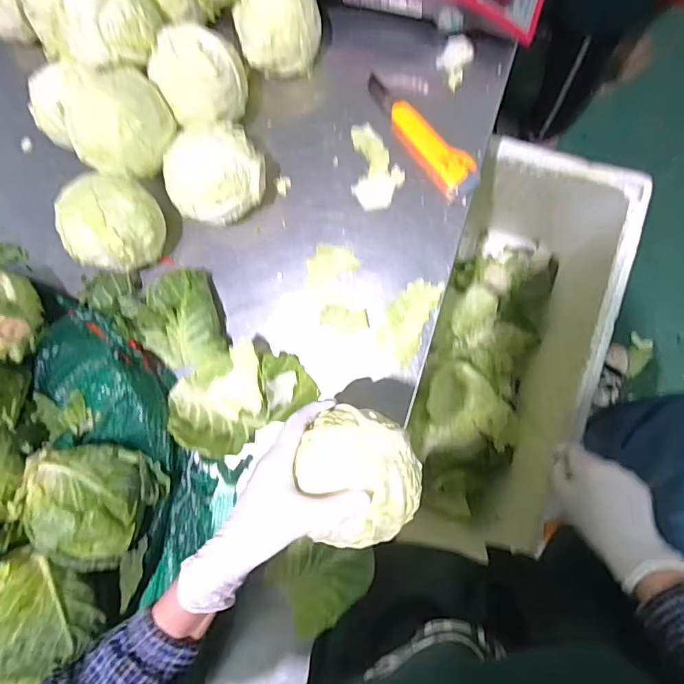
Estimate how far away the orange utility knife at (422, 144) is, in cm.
60.3
